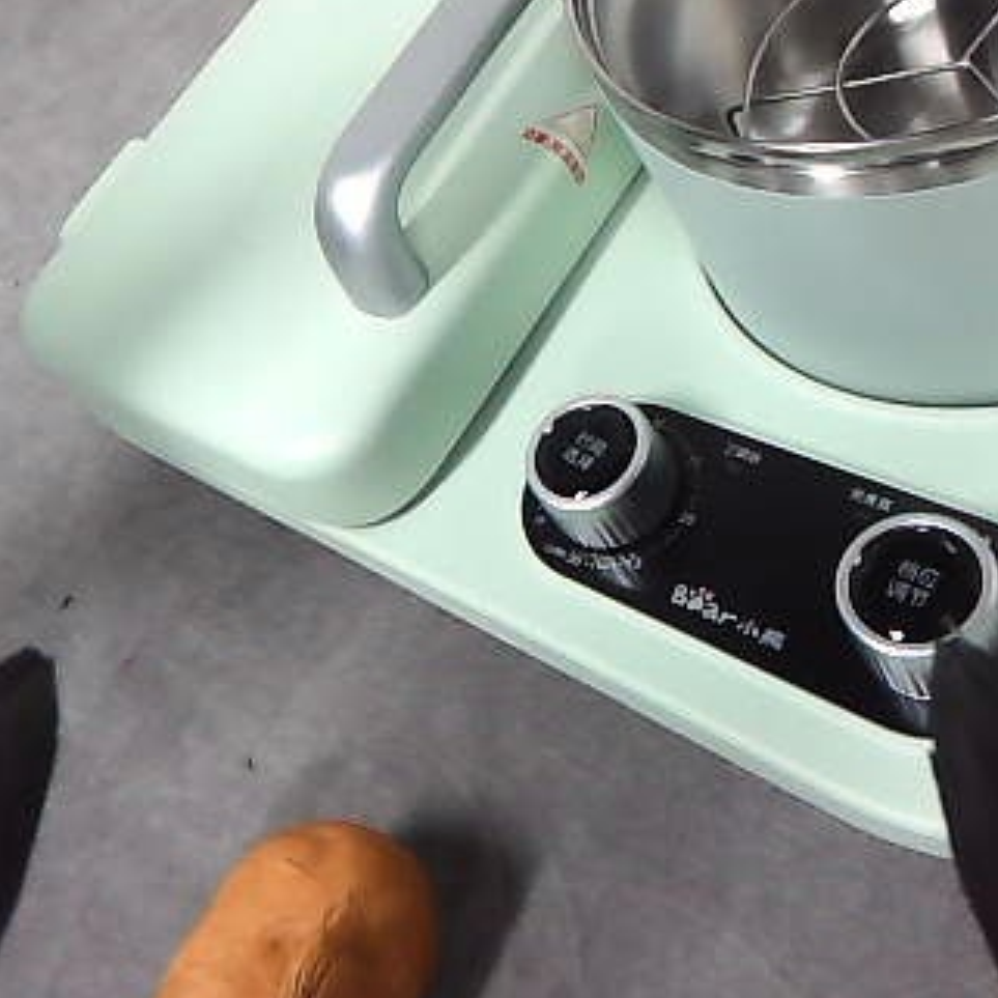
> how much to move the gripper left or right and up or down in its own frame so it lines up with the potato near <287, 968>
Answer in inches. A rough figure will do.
left by 2 inches, down by 7 inches
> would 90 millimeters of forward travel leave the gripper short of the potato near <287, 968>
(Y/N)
Y
